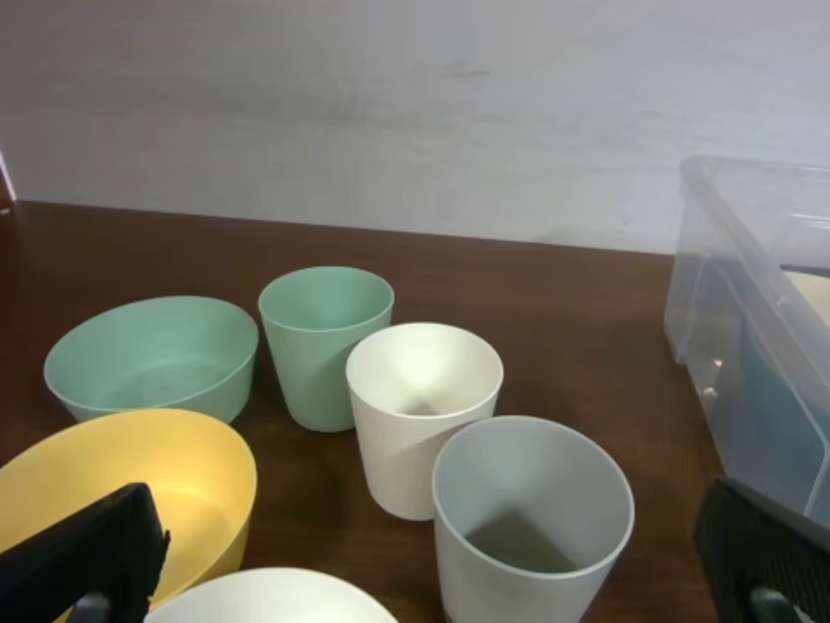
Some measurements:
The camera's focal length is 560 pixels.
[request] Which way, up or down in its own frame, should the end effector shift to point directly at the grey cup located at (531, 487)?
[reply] down
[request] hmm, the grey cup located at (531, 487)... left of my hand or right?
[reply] right
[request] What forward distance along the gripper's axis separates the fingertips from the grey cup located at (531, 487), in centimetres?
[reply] 12.7 centimetres
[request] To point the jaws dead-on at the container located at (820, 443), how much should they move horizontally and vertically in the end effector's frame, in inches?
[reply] right: 5.9 inches; down: 2.7 inches
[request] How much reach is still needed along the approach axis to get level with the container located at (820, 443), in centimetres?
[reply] 10.2 centimetres
